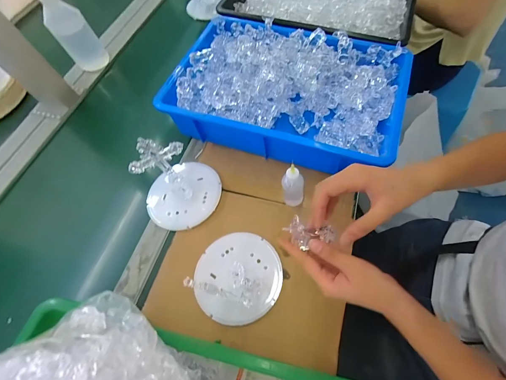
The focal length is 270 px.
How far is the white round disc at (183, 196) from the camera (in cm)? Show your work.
Opposite edges: (147, 196), (220, 196)
Real size ≈ 12.9 cm
Apparent size = 220 − 147 = 73 px
Distance from the camera = focal length × real size / apparent size = 270 × 12.9 / 73 = 47.7 cm
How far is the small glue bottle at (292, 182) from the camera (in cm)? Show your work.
Opposite edges: (292, 163), (292, 207)
Real size ≈ 6.9 cm
Apparent size = 207 − 163 = 44 px
Distance from the camera = focal length × real size / apparent size = 270 × 6.9 / 44 = 42.3 cm
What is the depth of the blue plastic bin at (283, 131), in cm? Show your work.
Opposite edges: (155, 95), (401, 129)
Real size ≈ 47.5 cm
Apparent size = √((401 − 155)² + (129 − 95)²) = 248 px
Distance from the camera = focal length × real size / apparent size = 270 × 47.5 / 248 = 51.7 cm
